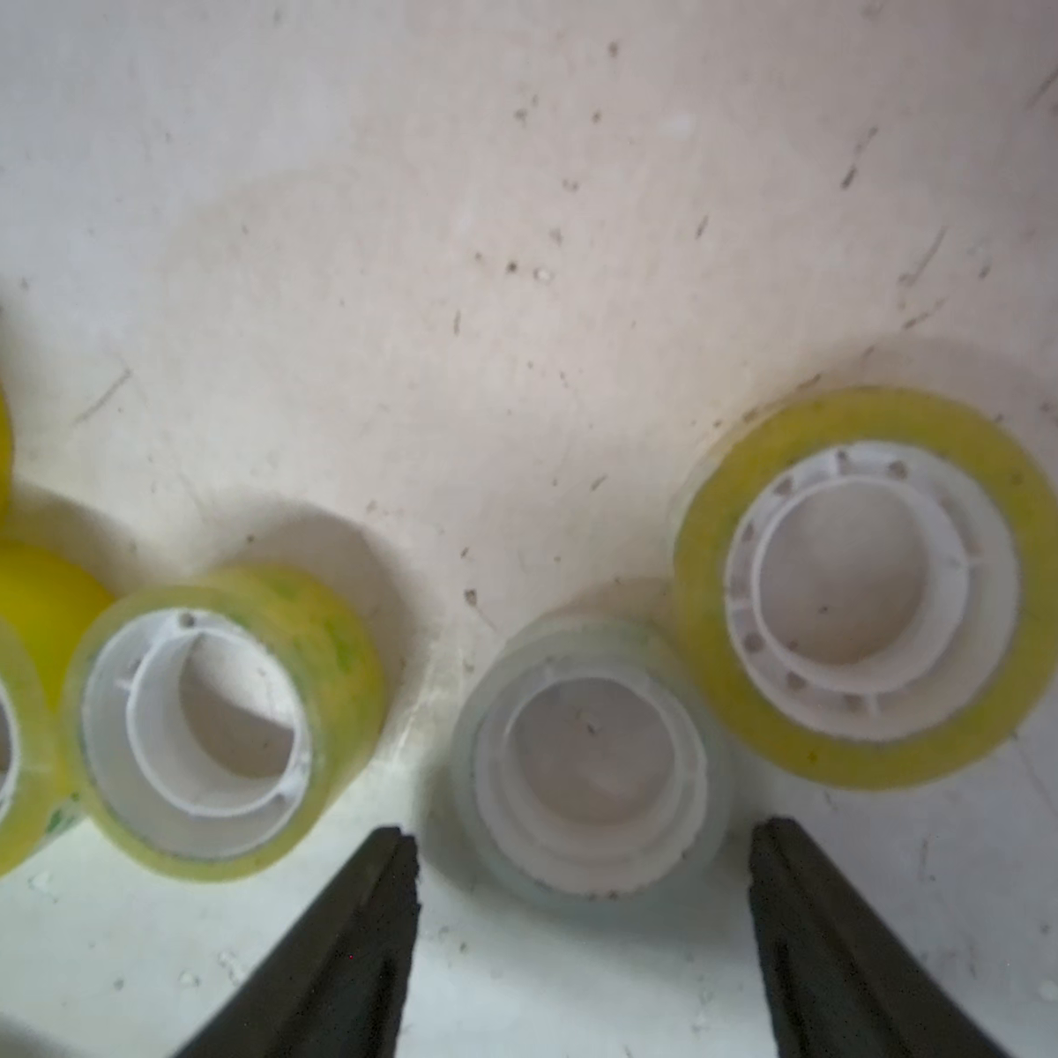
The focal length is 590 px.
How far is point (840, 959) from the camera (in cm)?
6.7
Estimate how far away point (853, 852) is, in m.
0.097
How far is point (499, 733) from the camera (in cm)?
9.4
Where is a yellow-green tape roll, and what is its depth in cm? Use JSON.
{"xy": [221, 729], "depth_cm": 10.1}
